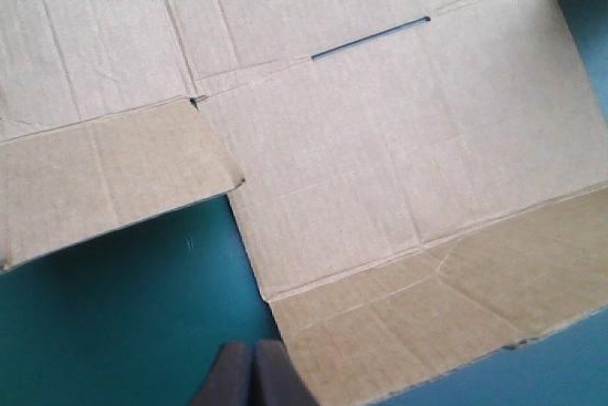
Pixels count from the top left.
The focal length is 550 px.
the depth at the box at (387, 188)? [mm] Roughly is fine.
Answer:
250 mm
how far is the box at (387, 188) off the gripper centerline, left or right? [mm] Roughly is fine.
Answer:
62 mm right
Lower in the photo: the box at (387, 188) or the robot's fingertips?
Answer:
the robot's fingertips
